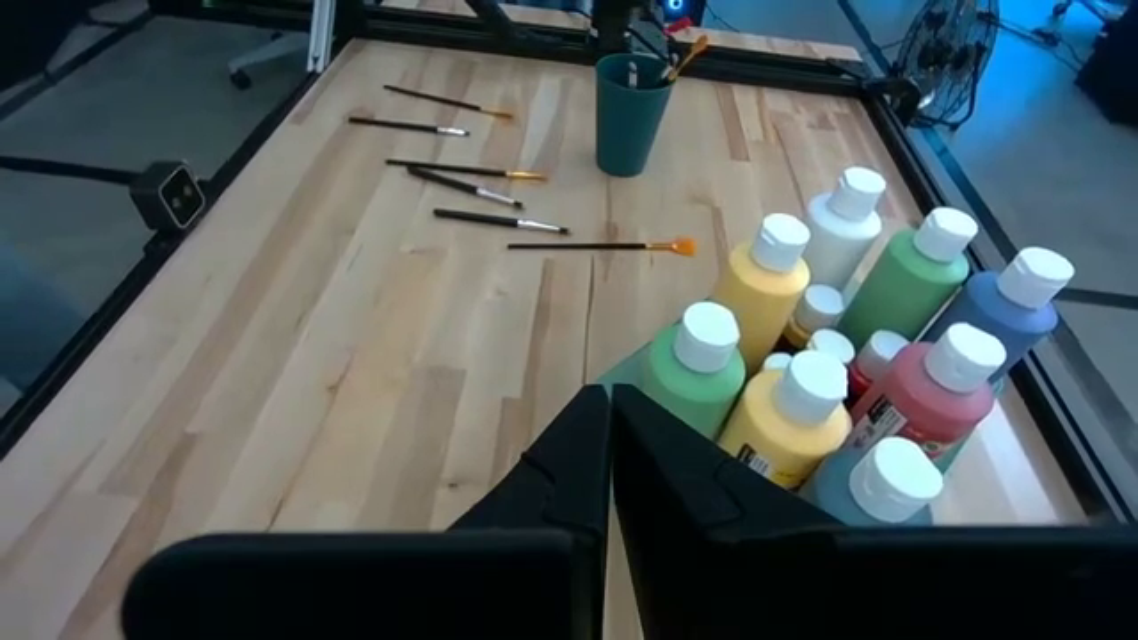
The overall length of the dark green cup at <630, 107> works out to 120 millimeters.
